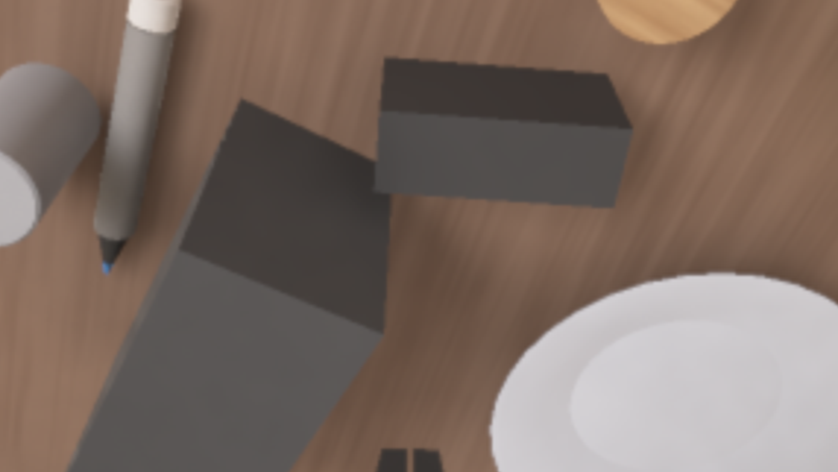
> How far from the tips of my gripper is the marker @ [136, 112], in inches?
Distance is 6.2 in.
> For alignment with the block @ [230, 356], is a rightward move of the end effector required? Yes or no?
no
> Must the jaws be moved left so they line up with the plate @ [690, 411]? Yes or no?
no
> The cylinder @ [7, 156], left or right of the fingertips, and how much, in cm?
About 10.8 cm left.
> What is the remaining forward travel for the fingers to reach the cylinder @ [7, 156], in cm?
9.4 cm more.
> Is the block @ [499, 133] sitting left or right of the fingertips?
My answer: right.
